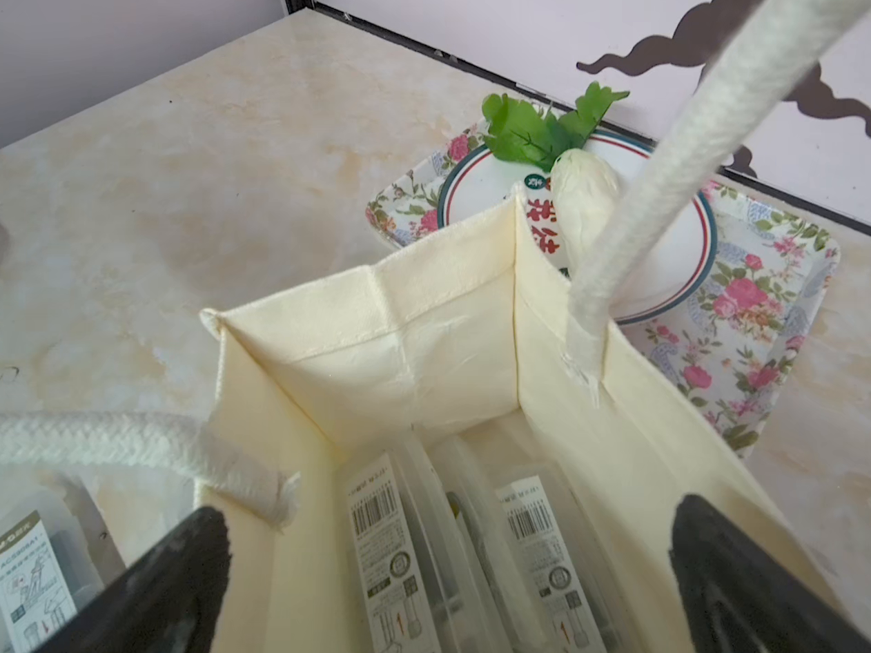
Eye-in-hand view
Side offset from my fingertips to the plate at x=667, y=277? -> Right: 0.142 meters
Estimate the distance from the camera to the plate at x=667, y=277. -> 0.308 meters
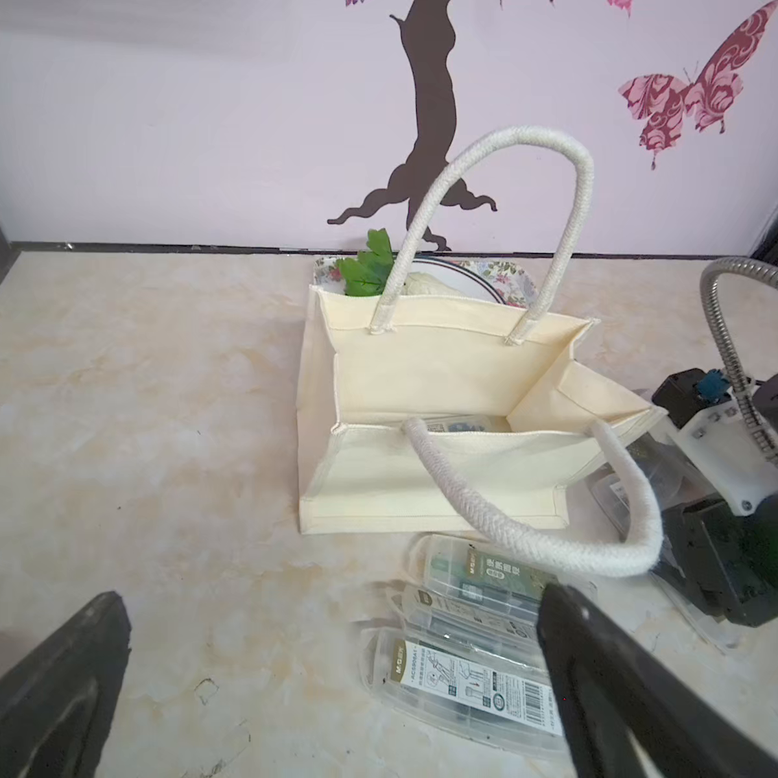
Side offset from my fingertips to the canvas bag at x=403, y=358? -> Right: 0.066 meters
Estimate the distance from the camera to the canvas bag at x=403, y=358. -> 0.379 meters
